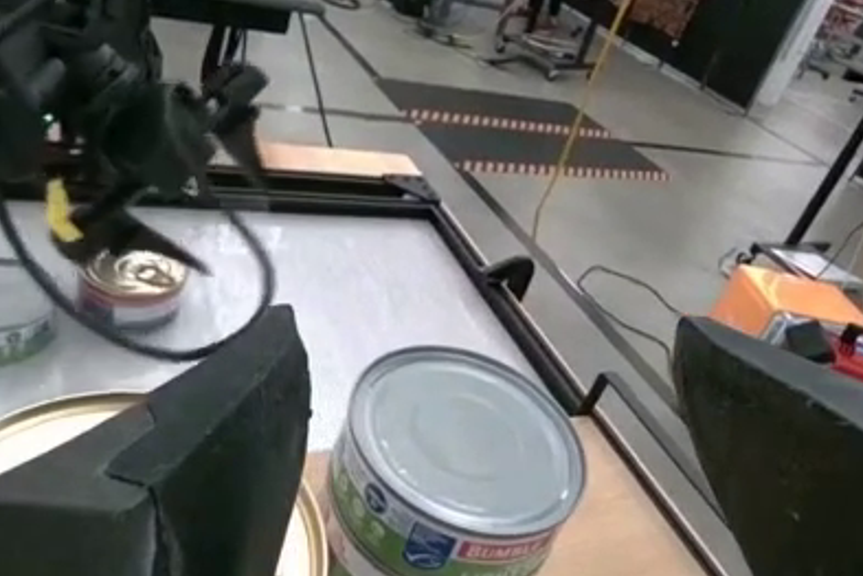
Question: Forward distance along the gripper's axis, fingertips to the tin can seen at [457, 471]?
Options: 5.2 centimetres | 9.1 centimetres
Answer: 9.1 centimetres

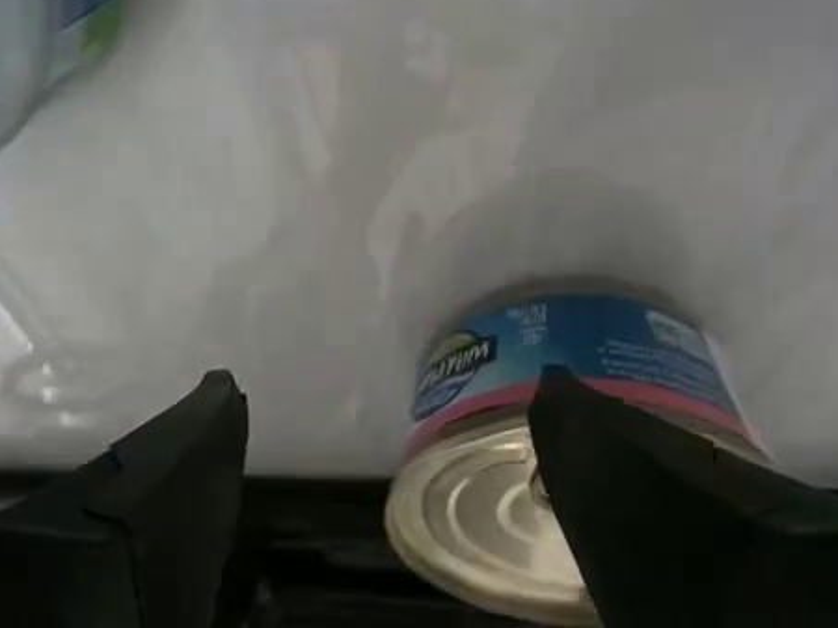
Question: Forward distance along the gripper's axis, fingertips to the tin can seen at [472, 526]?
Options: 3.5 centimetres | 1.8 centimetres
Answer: 3.5 centimetres

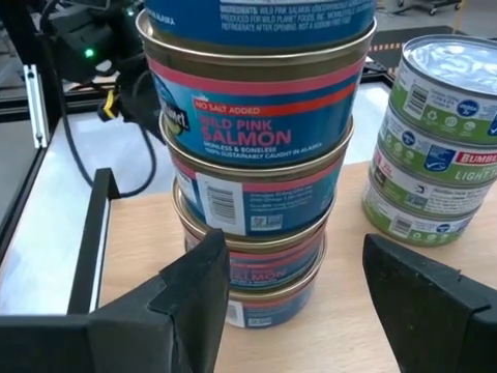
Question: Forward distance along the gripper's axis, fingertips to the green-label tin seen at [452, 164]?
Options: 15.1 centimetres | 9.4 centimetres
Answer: 9.4 centimetres

